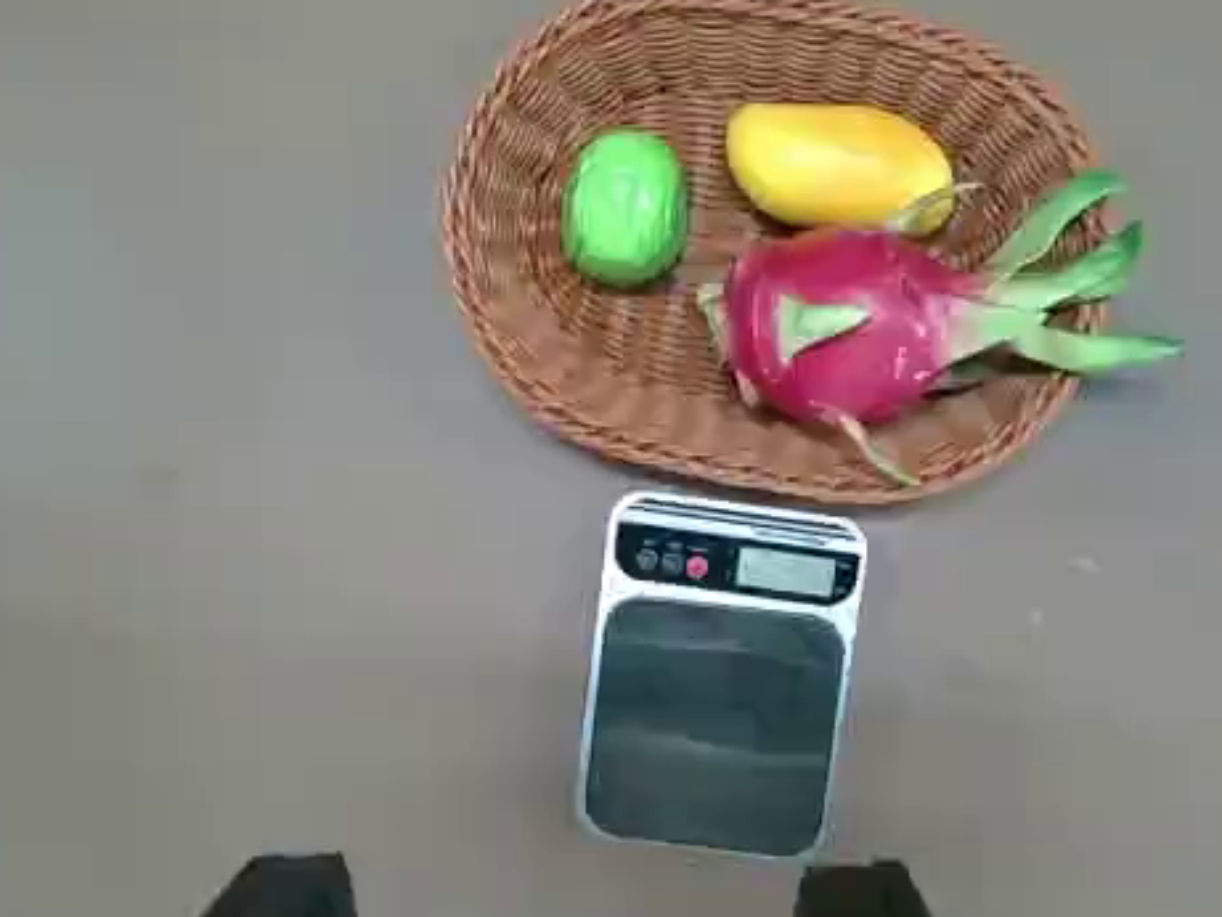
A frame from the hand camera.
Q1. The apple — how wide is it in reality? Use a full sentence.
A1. Side to side, the width of the apple is about 6.4 centimetres.

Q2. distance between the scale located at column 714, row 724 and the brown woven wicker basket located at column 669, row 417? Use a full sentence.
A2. The distance of the scale from the brown woven wicker basket is about 17.8 centimetres.

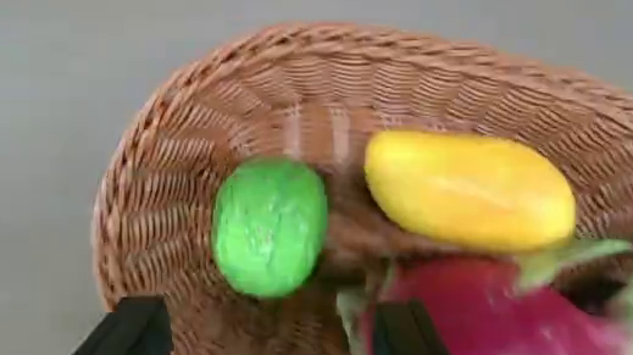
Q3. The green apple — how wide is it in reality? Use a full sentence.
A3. Side to side, the width of the green apple is about 6.0 centimetres.

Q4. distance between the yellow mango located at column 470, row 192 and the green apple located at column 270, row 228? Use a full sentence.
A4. The distance of the yellow mango from the green apple is about 10.6 centimetres.

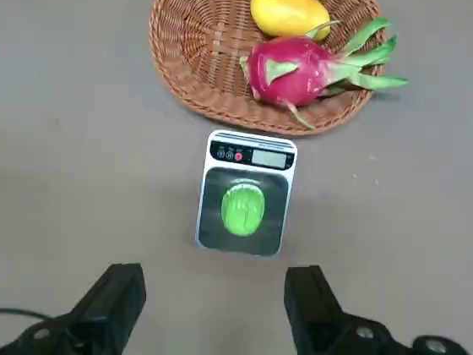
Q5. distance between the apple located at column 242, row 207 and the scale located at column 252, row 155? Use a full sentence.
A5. The distance of the apple from the scale is about 10.5 centimetres.

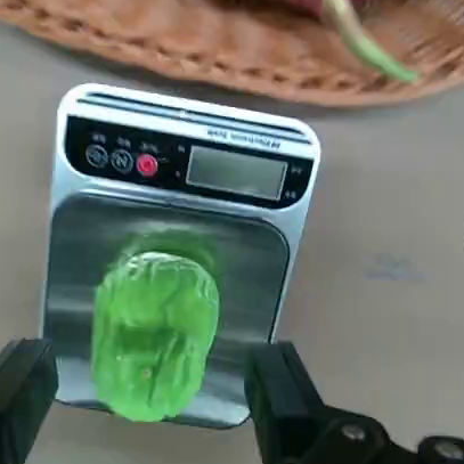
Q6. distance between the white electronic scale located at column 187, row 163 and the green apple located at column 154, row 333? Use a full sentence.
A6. The distance of the white electronic scale from the green apple is about 9.9 centimetres.

